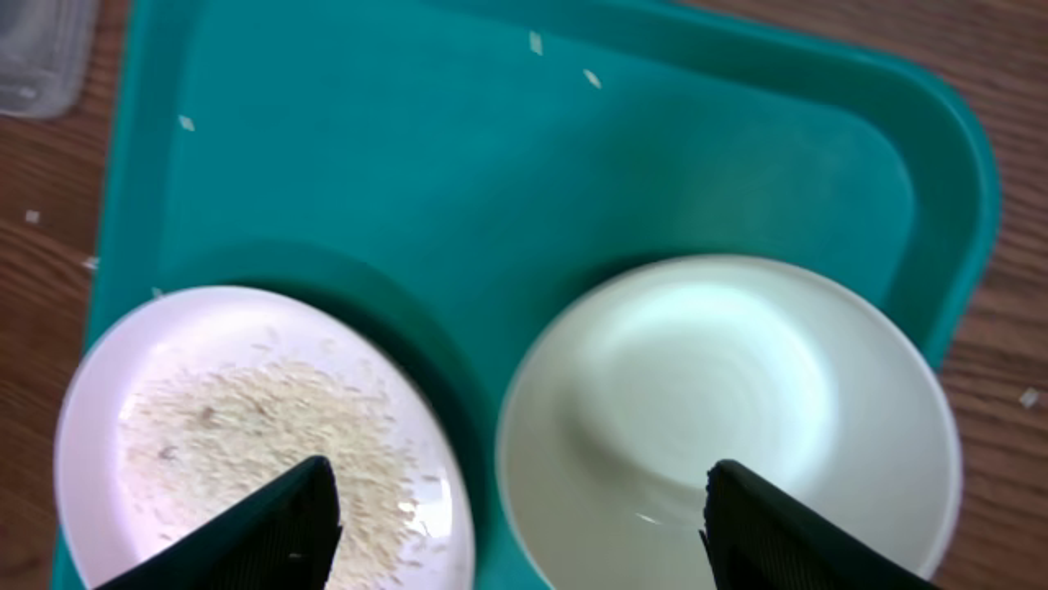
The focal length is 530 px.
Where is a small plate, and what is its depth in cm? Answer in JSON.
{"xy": [722, 359], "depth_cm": 18.1}
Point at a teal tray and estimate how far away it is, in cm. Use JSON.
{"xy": [413, 181], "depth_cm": 20.3}
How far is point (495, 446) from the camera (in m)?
0.208
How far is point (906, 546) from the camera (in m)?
0.140
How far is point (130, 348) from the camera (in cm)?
21.9
